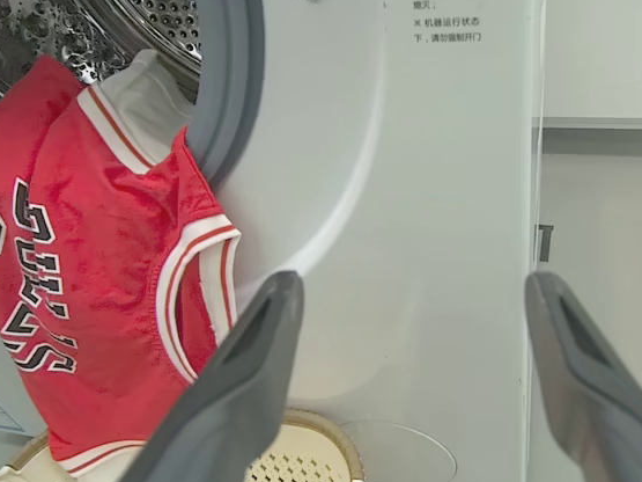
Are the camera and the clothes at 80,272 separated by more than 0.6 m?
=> no
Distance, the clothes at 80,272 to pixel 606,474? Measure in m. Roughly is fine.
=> roughly 0.34 m
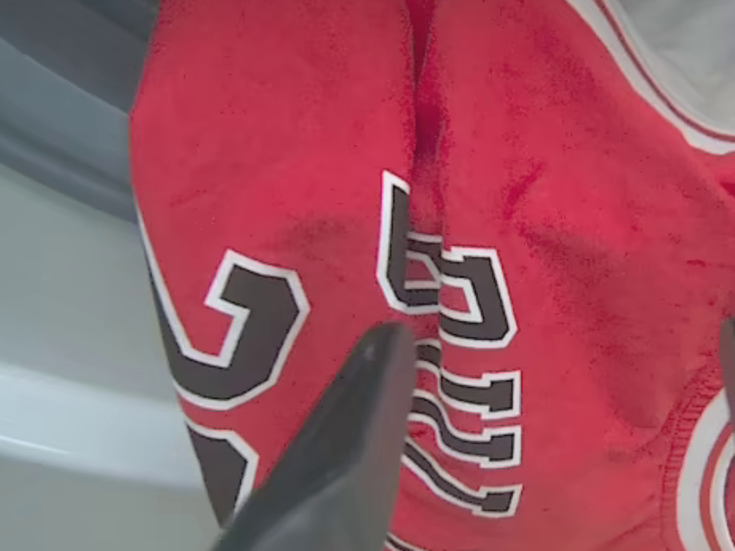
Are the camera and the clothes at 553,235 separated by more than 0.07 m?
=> yes
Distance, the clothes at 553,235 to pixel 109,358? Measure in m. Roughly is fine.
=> roughly 0.12 m
